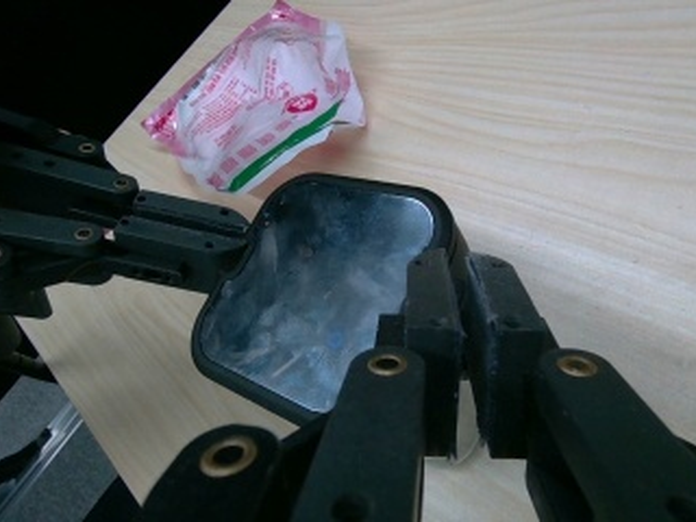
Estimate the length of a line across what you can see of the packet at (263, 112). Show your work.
Physical size ≈ 13.8 cm
Opposite edges: (192, 176), (345, 40)
Apparent size = √((345 − 192)² + (176 − 40)²) = 205 px
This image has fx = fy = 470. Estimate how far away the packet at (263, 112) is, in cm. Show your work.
Depth = focal length × physical size / apparent size = 470 × 13.8 / 205 = 31.6 cm
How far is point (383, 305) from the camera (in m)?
0.111
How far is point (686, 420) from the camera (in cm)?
16.0
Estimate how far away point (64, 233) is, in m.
0.144
